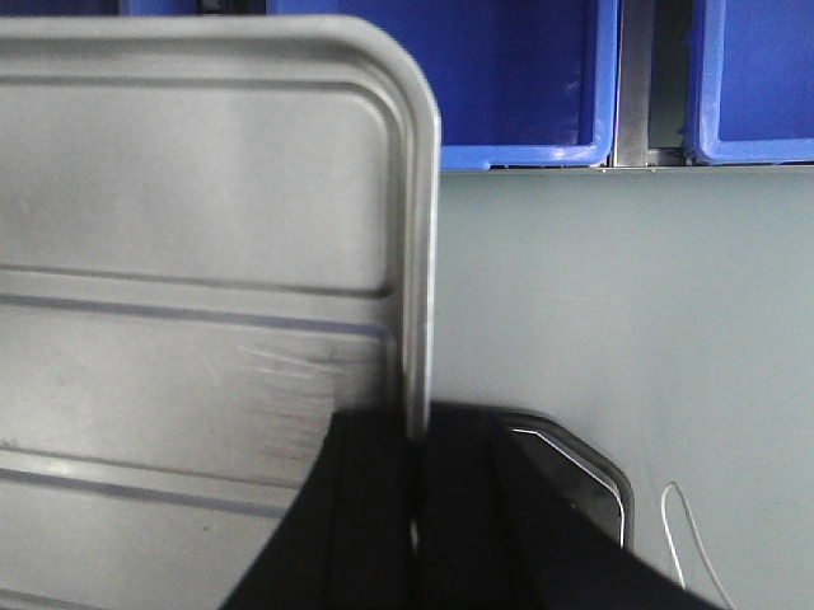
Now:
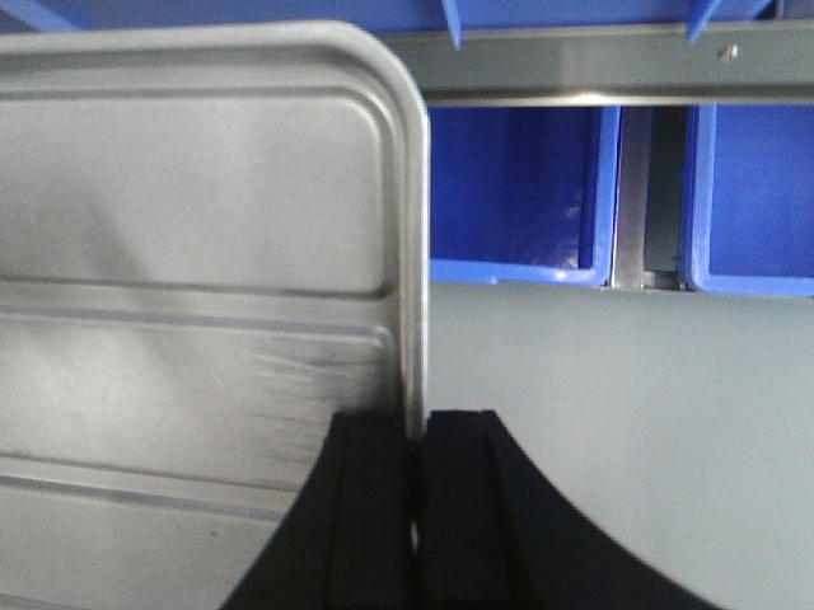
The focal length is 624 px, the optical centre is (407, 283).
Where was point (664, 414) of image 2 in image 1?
[668, 297]
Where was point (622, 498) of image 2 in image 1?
[625, 382]
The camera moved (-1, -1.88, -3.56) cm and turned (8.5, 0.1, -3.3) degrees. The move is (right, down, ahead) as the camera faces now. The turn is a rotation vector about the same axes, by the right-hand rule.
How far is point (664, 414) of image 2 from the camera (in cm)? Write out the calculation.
Match in image 1: (668, 297)
Lens distortion: small
Without the rotation = (668, 297) rotated by (-8.5, -0.1, 3.3) degrees = (667, 406)
Shift in y = 406 - 414 = -8 px, too small to triangulate
Estimated depth ~ 91.7 cm
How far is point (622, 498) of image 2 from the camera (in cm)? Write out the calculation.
Match in image 1: (625, 382)
Lens distortion: small
Without the rotation = (625, 382) rotated by (-8.5, -0.1, 3.3) degrees = (623, 493)
Shift in y = 493 - 498 = -5 px, too small to triangulate
Estimated depth ~ 92.7 cm
